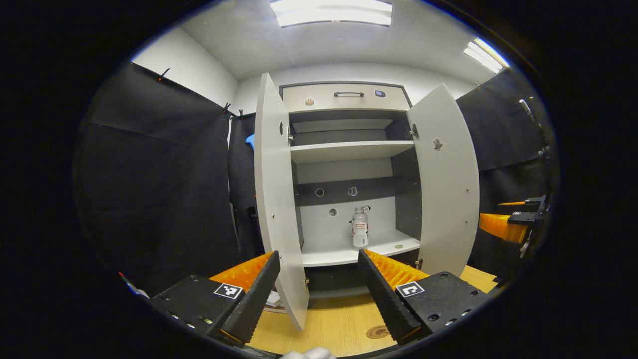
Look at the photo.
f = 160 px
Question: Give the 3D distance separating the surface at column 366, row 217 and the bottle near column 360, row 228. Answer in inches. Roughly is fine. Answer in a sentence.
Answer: They're about 2 inches apart.

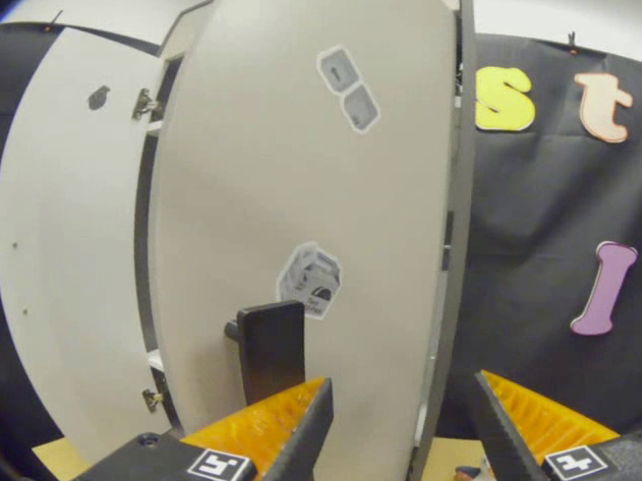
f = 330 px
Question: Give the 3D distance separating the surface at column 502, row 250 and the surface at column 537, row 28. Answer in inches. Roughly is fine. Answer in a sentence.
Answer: They're about 35 inches apart.

